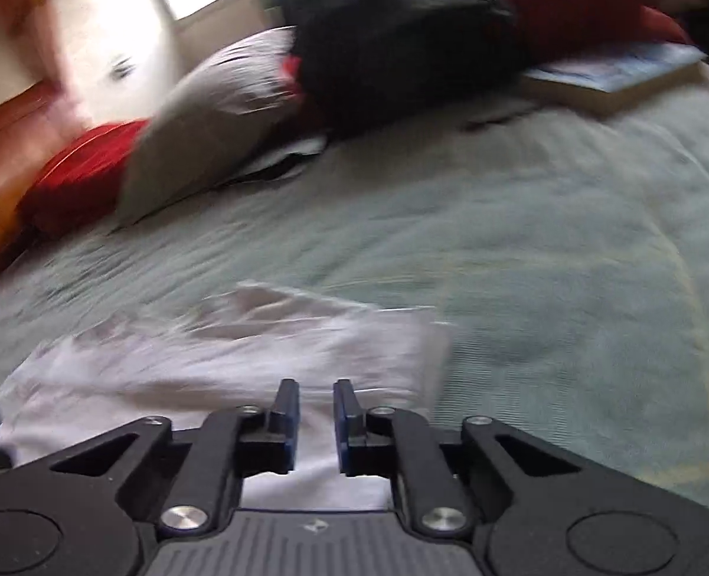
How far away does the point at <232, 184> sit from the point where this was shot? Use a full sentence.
The z-distance from the camera to the point at <232, 184> is 68.4 cm.

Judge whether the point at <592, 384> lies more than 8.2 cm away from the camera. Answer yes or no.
yes

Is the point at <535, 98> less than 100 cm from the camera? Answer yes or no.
yes

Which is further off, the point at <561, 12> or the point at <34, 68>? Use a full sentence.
Measured from the camera, the farther of the point at <561, 12> and the point at <34, 68> is the point at <34, 68>.

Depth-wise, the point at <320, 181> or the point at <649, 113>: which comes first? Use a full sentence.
Looking at the point at <320, 181> and the point at <649, 113>, what sits nearer the lens is the point at <649, 113>.

